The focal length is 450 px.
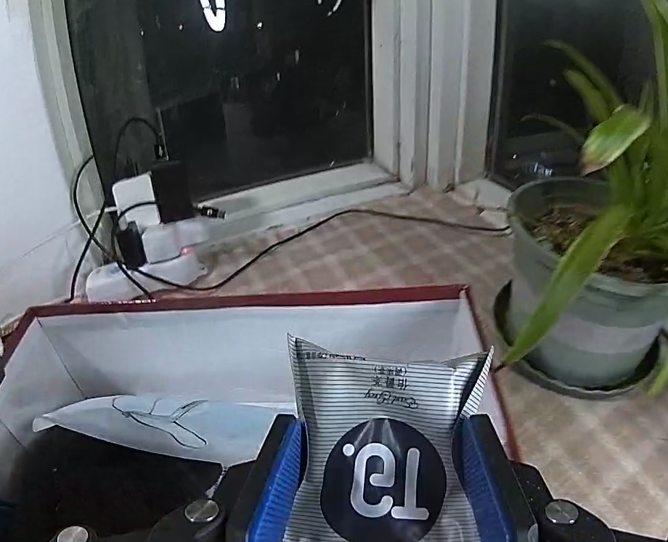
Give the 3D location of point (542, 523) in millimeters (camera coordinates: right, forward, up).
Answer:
(38, 67, -47)

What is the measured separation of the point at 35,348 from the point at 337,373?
26.6cm

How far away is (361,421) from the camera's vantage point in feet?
0.38

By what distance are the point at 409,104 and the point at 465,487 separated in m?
0.51

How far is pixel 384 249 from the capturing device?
1.583ft

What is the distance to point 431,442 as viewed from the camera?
0.11 meters

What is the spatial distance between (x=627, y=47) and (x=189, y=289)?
489mm

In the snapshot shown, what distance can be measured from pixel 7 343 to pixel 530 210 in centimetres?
39.9

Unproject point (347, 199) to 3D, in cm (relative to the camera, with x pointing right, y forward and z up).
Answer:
(1.6, 57.4, 9.2)

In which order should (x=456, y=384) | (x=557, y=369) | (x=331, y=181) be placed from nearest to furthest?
(x=456, y=384)
(x=557, y=369)
(x=331, y=181)

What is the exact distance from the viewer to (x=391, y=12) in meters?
0.48

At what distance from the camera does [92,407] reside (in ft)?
0.73

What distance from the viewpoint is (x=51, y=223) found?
1.336 ft

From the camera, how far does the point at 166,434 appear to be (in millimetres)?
203

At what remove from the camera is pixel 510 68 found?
1.530 feet

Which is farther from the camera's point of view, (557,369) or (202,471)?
(557,369)

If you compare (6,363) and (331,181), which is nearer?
(6,363)

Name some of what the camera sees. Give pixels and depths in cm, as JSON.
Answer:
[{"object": "potted plant", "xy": [597, 300], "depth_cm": 24.1}, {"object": "white-and-blue packet", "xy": [161, 416], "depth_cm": 22.2}, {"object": "silver striped sachet", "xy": [386, 460], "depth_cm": 11.0}]
